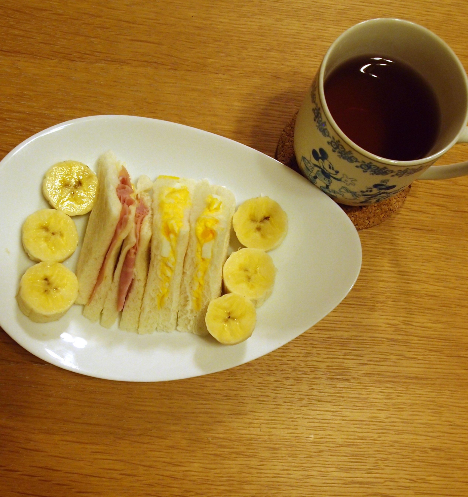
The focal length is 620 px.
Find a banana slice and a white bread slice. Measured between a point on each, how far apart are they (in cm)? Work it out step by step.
Banana slice: at (46, 291), depth ≈ 37.2 cm
White bread slice: at (109, 264), depth ≈ 39.1 cm
Offset across the image ≈ 3.7 cm
Depth offset = 39.1 - 37.2 = 1.9 cm
Total distance = sqrt(offset across the image^2 + depth offset^2) = sqrt(3.7^2 + 1.9^2) = 4.2 cm
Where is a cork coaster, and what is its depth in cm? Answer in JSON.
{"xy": [351, 210], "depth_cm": 41.2}
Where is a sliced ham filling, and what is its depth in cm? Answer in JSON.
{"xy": [122, 220], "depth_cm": 38.6}
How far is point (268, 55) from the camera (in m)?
0.439
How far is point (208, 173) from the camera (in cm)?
40.6
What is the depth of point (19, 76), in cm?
41.7
